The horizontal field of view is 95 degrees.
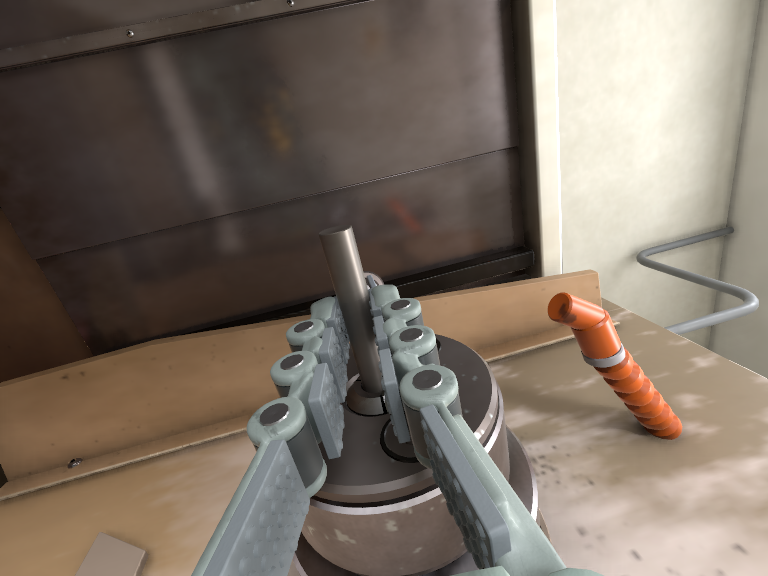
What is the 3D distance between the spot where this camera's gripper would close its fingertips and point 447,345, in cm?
6.8

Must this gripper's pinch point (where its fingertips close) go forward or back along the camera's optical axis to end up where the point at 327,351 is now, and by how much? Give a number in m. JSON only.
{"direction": "back", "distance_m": 0.031}

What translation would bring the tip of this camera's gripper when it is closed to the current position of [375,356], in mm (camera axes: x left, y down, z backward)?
(-6, 13, -13)

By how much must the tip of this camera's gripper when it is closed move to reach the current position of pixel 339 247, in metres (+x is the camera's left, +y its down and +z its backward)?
(0.007, -0.035, 0.007)

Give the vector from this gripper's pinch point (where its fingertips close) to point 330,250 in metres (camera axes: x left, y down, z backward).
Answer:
(0.011, -0.033, 0.006)

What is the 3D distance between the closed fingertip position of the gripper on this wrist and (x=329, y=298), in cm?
2.1

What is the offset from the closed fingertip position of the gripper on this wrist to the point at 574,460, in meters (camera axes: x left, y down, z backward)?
(-0.137, 0.096, -0.087)

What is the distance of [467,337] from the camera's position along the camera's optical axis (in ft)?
1.195

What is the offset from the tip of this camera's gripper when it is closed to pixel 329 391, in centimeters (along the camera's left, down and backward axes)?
(0.6, 1.2, 4.5)

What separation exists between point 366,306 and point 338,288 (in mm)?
15

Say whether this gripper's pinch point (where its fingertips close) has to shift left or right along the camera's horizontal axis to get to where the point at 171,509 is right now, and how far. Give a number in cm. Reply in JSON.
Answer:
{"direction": "left", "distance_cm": 15.0}

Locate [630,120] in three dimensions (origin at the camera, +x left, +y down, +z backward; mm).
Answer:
(-951, -646, -1368)

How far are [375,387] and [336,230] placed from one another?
75 millimetres

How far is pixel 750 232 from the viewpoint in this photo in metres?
1.515

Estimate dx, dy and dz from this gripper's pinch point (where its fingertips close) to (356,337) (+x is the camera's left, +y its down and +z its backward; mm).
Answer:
(2, 3, -8)

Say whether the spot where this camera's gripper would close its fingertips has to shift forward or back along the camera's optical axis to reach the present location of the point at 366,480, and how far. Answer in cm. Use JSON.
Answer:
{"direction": "back", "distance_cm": 2.1}

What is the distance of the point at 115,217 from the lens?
0.406 meters

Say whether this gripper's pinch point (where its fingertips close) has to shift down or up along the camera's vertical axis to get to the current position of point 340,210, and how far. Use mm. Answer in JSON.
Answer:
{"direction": "up", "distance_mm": 117}

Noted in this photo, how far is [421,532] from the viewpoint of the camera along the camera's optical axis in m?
0.131
